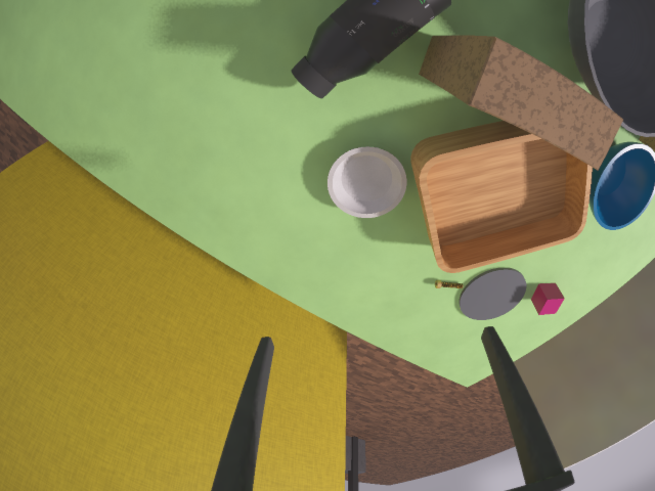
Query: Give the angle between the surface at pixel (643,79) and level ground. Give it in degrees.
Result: 44
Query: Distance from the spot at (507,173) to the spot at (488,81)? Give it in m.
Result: 0.160
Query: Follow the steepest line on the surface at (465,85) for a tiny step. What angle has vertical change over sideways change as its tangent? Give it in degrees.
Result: 90
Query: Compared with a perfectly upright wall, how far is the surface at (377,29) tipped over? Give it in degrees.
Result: 79
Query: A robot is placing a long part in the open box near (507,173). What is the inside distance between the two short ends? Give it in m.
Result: 0.141
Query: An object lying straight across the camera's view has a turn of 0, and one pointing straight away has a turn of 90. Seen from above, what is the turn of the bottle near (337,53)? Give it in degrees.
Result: 47
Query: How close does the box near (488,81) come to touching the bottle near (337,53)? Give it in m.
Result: 0.012
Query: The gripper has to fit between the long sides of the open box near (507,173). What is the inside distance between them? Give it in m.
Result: 0.104
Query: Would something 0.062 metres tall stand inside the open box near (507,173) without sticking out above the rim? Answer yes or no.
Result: No
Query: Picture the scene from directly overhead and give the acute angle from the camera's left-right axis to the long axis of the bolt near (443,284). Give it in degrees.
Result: 5
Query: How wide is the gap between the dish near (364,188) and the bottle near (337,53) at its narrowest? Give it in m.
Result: 0.047
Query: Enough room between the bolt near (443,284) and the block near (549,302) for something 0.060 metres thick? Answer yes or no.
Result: Yes
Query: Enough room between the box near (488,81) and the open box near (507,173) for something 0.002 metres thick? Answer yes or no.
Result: Yes
